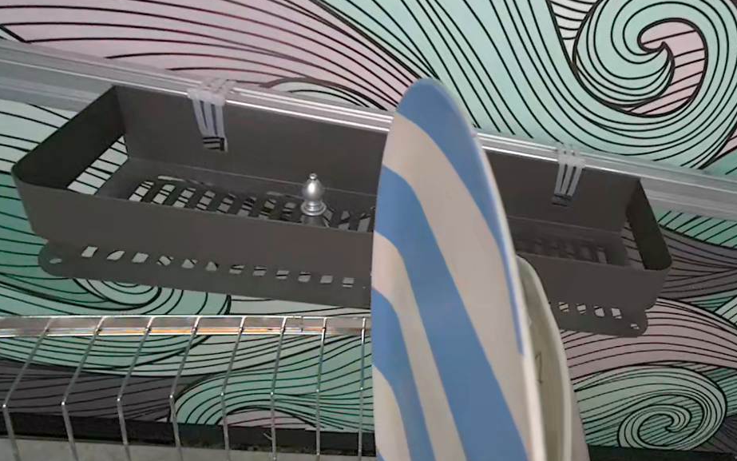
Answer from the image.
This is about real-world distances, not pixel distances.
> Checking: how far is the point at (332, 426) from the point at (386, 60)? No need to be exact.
I get 44 cm.
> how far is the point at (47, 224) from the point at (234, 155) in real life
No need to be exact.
Around 13 cm.
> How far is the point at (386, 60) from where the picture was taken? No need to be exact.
About 44 cm.
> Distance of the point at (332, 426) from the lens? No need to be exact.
Close to 70 cm.
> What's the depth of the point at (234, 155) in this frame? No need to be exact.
Close to 47 cm.
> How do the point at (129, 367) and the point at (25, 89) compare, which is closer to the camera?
The closer one is the point at (25, 89).
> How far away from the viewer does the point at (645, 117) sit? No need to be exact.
Maybe 42 cm.
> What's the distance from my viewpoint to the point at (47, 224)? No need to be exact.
Approximately 38 cm.
